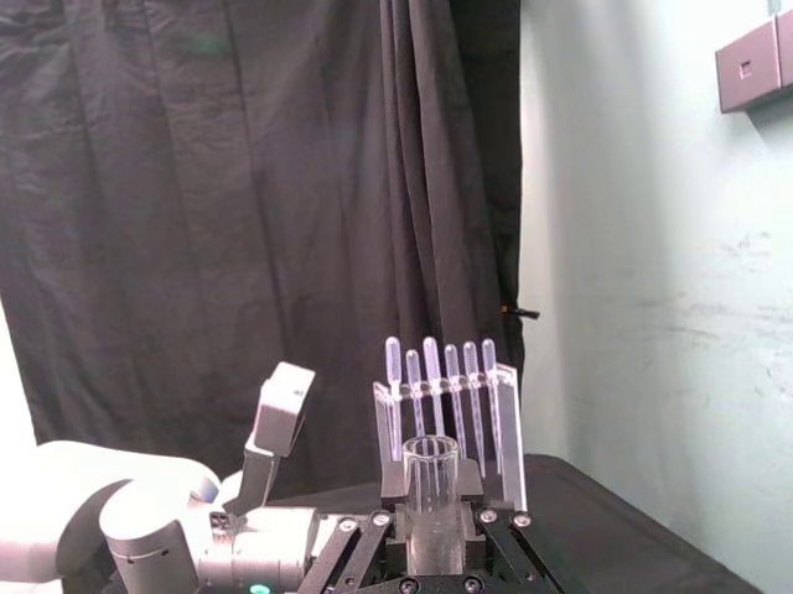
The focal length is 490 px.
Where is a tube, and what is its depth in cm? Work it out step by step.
Position in the image: (425, 500)
Edges: (406, 506), (459, 504)
Apparent size = √((459 - 406)² + (506 - 504)²) = 53 px
Physical size ≈ 1.6 cm
Distance = focal length · physical size / apparent size = 490 · 1.6 / 53 = 14.8 cm
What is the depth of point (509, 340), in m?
1.198
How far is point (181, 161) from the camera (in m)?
1.179
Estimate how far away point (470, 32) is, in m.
1.145
